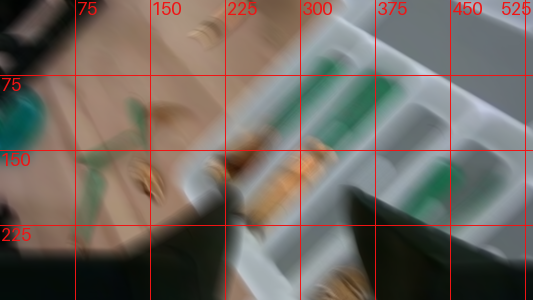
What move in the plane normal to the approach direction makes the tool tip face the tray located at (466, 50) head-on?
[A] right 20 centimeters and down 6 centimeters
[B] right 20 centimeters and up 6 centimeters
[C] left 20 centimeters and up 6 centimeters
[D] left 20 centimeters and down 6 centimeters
B

